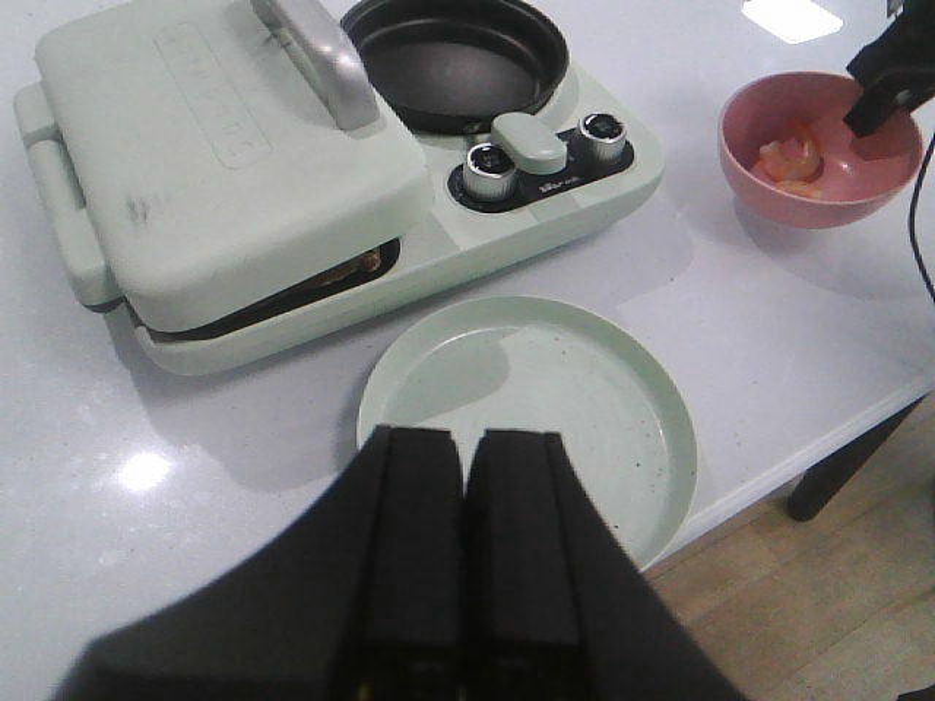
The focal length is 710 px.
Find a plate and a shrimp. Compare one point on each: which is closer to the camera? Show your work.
Plate: pixel (528, 364), depth: about 43.7 cm
Shrimp: pixel (780, 167), depth: about 54.9 cm
Comparison: 43.7 < 54.9
Answer: plate
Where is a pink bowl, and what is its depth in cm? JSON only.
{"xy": [865, 171], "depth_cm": 52.8}
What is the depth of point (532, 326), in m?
0.452
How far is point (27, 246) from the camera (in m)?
0.472
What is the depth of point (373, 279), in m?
0.399
